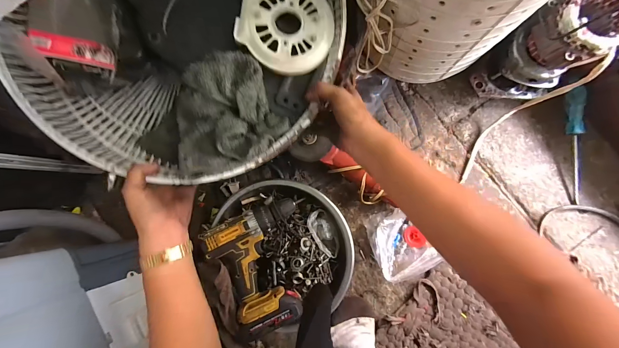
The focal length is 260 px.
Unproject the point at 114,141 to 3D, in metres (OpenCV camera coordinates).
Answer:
(-0.279, -0.046, 0.374)

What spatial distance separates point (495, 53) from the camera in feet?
1.671

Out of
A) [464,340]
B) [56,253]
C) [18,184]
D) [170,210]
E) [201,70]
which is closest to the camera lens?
[201,70]

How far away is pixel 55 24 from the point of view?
336 millimetres

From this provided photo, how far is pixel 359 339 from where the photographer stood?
53.7 cm

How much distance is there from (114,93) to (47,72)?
0.067 metres

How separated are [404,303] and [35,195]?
91.8 cm

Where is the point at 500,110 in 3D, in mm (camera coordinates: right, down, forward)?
(408, -136, 560)

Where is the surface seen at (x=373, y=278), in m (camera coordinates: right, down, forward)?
(0.144, 0.234, 0.585)

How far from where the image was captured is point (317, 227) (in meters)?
0.551

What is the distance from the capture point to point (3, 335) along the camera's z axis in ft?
0.992

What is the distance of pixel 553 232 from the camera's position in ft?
1.748

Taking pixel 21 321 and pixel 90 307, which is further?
pixel 90 307

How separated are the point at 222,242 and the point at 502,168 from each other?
1.951 ft

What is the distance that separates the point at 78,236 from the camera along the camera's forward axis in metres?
0.777

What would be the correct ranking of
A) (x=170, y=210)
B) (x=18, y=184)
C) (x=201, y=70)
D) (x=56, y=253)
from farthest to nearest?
(x=18, y=184) → (x=56, y=253) → (x=170, y=210) → (x=201, y=70)

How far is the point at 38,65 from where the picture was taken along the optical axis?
0.319 meters

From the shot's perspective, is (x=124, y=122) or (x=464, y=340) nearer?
(x=124, y=122)

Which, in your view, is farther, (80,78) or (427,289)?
(427,289)

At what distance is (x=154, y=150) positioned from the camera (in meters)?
0.358

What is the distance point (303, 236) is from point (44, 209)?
690 mm

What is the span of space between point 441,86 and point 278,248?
0.497m

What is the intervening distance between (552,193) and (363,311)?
0.466 meters
